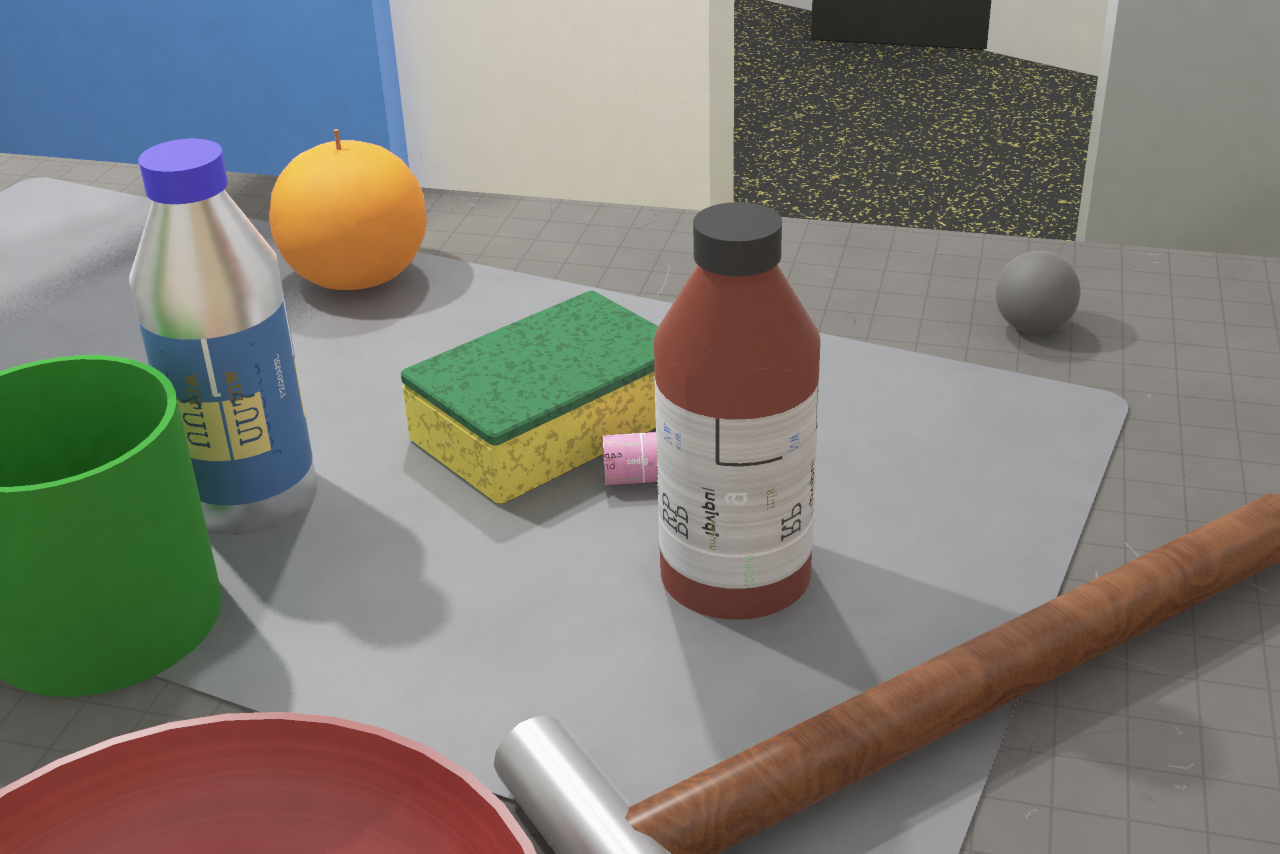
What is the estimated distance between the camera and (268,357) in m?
0.600

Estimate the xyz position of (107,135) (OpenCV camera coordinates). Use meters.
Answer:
(-0.802, -0.439, 2.326)

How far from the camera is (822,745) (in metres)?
0.490

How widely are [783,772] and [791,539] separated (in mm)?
108

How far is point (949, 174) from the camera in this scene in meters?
2.618

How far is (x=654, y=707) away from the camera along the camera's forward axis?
0.541 m

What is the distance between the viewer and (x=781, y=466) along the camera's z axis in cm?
54.5

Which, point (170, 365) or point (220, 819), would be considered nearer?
point (220, 819)

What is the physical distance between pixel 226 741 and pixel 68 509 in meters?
0.102

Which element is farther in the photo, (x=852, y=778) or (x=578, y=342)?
(x=578, y=342)

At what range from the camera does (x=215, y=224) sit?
57.3 cm

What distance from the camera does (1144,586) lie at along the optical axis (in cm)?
55.1

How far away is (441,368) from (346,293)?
158 mm

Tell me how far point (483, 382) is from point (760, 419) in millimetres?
167

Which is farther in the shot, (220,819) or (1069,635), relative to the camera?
(1069,635)

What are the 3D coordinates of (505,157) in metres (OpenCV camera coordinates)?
(-0.195, -0.391, 2.244)

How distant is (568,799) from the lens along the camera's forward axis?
47.3 centimetres
